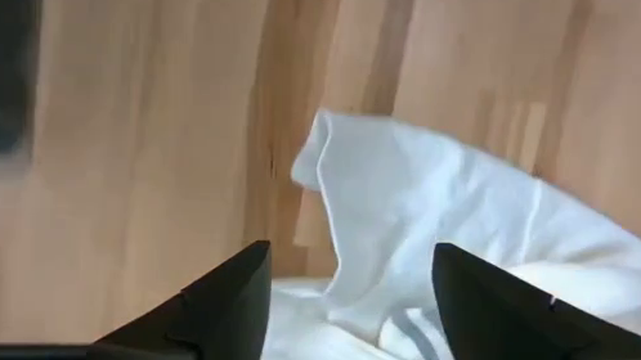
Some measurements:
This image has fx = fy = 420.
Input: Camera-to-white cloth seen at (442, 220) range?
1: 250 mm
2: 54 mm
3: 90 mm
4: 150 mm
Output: 1
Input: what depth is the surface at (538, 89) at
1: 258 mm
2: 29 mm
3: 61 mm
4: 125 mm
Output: 1
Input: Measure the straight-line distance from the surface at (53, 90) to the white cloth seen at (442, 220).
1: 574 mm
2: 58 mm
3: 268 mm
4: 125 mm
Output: 3
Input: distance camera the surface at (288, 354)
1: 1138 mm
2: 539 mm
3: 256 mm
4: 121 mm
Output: 3
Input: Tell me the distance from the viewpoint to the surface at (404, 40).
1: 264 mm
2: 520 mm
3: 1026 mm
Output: 1
